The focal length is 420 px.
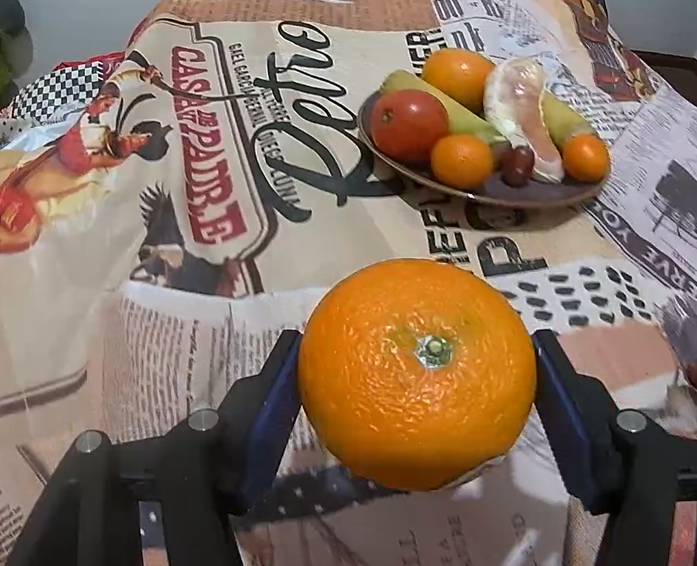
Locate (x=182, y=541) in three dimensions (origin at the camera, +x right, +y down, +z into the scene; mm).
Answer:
(-28, 41, 54)

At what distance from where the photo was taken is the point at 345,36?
402 mm

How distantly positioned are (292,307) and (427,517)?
12.8 cm

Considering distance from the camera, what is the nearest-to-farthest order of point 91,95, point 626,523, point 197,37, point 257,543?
1. point 626,523
2. point 257,543
3. point 197,37
4. point 91,95

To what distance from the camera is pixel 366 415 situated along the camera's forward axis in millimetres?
91

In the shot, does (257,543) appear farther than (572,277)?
No

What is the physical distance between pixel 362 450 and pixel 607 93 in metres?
0.43

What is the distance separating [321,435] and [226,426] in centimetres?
2.7

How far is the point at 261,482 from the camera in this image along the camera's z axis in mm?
80

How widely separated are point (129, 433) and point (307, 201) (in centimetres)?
17.8

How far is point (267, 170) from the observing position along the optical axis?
284 mm

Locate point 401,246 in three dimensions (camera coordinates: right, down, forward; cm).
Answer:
(3.1, -2.2, 25.0)

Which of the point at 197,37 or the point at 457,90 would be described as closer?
the point at 457,90

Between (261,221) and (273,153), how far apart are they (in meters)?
0.06

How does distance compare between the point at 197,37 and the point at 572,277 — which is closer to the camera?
the point at 572,277

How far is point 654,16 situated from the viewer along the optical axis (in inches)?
48.35

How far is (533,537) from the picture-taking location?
0.14 metres

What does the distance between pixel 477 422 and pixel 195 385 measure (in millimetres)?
149

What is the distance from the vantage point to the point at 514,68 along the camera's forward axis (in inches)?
10.61

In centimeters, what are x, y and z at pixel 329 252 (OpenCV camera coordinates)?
(-1.1, -1.8, 24.9)

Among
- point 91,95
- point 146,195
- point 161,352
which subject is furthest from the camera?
point 91,95

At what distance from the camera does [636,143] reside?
11.85 inches

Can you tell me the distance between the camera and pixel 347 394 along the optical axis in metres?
0.09
